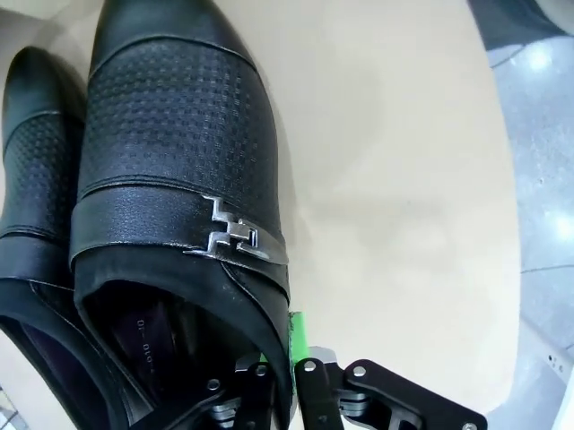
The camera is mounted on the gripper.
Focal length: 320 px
| the point at <453, 192> camera distance | 7.2 inches |
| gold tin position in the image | Gold tin not visible |
| farther from lens, the point at <491, 306> or the point at <59, 192> | The point at <491, 306> |
